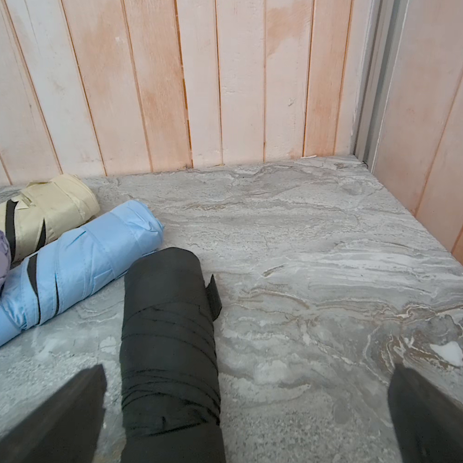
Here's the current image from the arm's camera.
Which way, up or down in the image, would the black umbrella at pixel (x=169, y=366) have to slide to end up at the blue umbrella at pixel (x=78, y=269)? Format: JSON
=> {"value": "up"}
To get to the blue umbrella at pixel (x=78, y=269), must the black umbrella at pixel (x=169, y=366) move right or left in the picture? Format: JSON
=> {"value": "left"}
